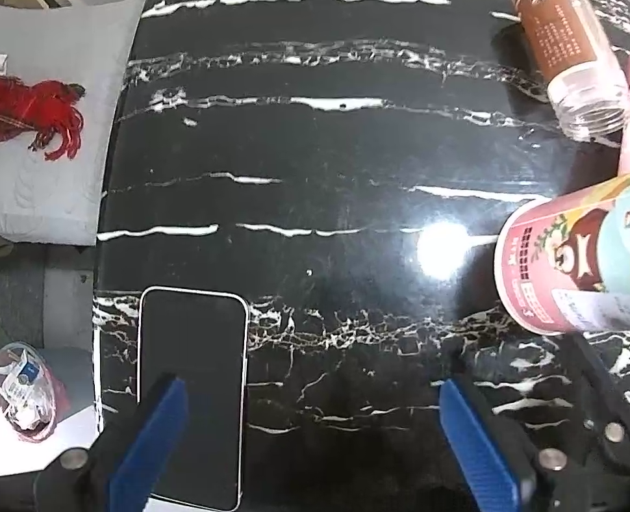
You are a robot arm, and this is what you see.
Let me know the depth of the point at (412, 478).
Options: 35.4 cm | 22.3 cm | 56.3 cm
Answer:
22.3 cm
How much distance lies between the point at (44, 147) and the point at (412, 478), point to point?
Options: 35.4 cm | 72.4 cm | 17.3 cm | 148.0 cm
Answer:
72.4 cm
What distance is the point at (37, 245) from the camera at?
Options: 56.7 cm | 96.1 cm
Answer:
96.1 cm
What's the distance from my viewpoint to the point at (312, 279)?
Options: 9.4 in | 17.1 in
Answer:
9.4 in
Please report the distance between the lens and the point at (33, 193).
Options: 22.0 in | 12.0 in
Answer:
22.0 in
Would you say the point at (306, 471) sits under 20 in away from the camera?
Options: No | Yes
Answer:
Yes
